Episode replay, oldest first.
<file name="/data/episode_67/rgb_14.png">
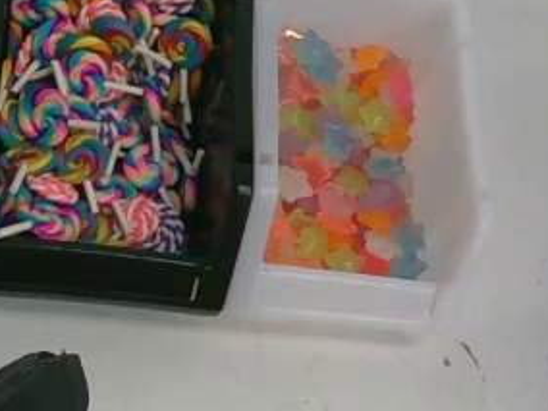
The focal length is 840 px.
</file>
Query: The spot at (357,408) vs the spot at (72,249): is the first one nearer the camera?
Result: no
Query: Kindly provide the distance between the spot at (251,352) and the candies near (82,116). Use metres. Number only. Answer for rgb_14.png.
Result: 0.142
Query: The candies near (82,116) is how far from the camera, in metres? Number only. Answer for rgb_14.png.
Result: 0.413
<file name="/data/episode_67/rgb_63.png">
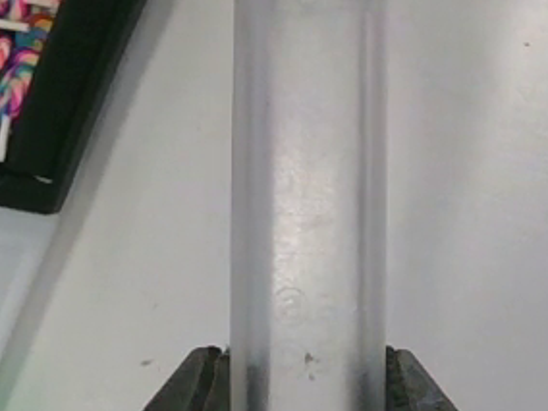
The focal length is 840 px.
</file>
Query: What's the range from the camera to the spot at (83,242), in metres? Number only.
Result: 0.389
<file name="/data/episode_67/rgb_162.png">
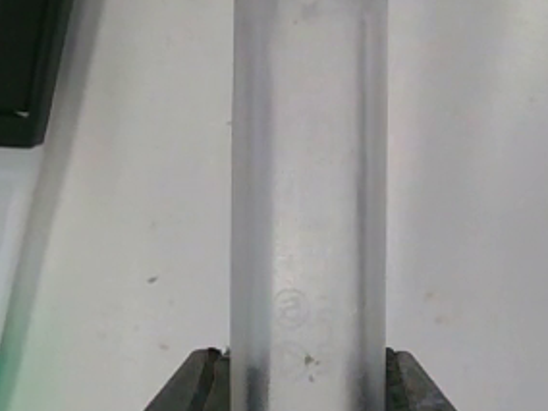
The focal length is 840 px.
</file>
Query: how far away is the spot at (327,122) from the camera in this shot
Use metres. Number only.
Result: 0.134
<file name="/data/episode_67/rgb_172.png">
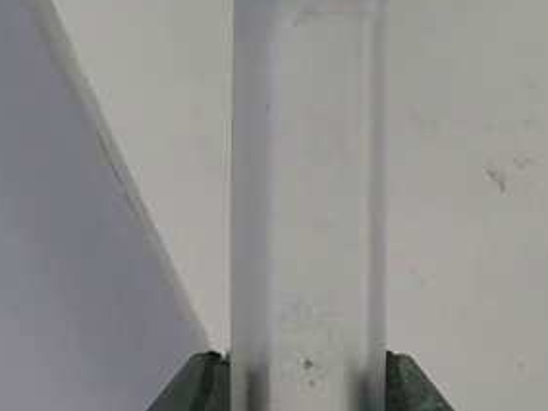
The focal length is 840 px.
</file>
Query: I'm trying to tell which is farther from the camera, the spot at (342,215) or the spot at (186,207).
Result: spot at (186,207)
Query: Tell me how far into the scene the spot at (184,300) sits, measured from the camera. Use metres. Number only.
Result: 0.433
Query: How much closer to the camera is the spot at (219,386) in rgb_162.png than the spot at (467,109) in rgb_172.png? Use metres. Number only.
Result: 0.179
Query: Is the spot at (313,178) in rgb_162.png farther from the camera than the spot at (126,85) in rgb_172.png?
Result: no
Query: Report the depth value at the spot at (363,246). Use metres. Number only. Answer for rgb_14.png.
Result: 0.438
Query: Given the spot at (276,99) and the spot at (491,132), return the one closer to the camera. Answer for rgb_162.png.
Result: spot at (276,99)
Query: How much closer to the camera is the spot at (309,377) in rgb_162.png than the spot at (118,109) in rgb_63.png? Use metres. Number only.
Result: 0.240
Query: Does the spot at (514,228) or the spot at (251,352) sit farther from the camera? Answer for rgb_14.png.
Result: spot at (514,228)
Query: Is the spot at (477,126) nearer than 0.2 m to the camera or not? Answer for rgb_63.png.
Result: no
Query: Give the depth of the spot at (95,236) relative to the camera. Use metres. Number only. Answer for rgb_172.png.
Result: 0.425
